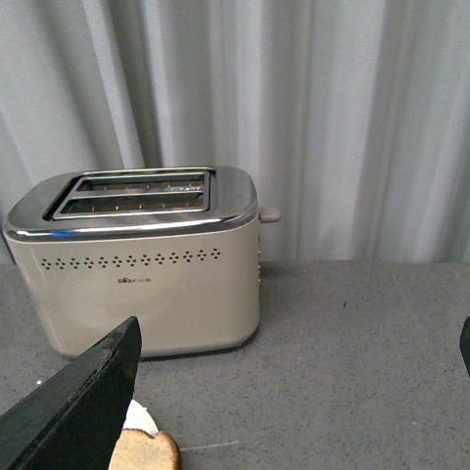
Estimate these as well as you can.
1. If the camera-carrying gripper advances 40 centimeters, do the fingertips stop short of the point even with the toaster? Answer yes or no.
no
2. OK, so which way does the toaster need to be slid to line up with the gripper, left or right in this view?
right
3. which way sideways does the bread need to go in the picture to line up with the gripper?
right
4. To get the toaster onto the bread, is the required image direction down or up?
down
